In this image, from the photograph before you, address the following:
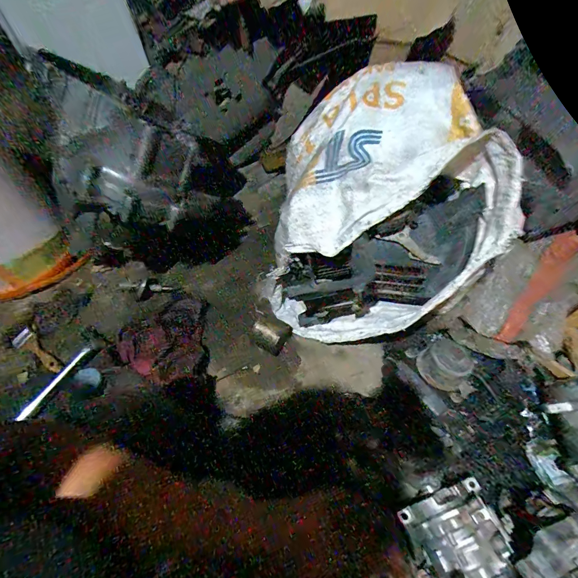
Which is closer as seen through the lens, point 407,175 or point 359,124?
point 407,175

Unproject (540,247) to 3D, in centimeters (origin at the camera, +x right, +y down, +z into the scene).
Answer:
(48.6, -8.1, 63.3)

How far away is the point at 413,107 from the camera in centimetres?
58.7

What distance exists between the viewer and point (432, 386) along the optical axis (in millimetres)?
560

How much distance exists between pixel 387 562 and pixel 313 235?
0.524 m

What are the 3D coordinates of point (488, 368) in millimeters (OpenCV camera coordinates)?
(355, 141, 581)

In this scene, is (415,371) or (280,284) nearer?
(415,371)

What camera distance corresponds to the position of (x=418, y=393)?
0.568 m

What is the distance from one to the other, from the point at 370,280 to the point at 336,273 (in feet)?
0.228

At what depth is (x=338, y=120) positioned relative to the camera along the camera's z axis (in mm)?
633

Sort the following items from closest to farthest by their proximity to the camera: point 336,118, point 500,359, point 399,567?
point 399,567
point 500,359
point 336,118

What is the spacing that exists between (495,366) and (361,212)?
1.188 ft

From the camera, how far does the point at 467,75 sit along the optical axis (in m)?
0.619

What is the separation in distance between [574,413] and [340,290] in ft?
1.339

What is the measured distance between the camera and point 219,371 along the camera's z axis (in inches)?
26.94

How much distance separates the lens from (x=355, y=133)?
604 mm

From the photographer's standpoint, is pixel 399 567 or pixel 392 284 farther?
pixel 392 284

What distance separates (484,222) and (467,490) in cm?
41.2

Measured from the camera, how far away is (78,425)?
1.662ft

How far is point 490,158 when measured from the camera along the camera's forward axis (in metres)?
0.517

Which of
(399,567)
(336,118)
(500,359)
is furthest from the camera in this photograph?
(336,118)

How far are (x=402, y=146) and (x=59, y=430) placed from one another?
73.1cm

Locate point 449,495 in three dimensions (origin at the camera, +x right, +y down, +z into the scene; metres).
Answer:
(0.236, 0.304, 0.481)
